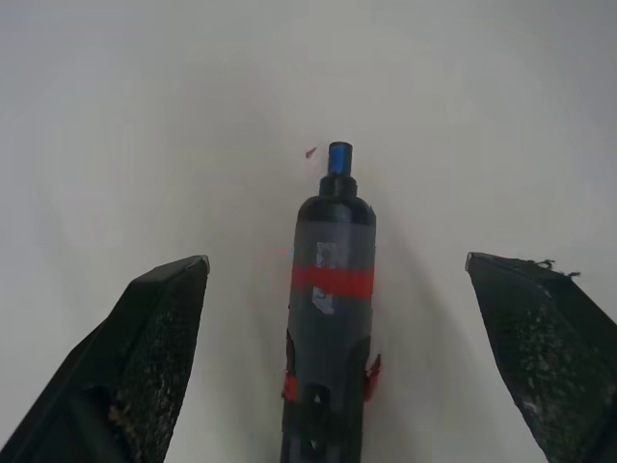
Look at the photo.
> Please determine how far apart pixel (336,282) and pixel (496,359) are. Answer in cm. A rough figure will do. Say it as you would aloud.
six centimetres
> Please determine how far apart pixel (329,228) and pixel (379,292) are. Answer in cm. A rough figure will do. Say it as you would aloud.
four centimetres
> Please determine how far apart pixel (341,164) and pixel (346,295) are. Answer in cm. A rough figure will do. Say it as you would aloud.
five centimetres
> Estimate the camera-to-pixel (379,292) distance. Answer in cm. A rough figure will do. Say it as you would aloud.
sixteen centimetres
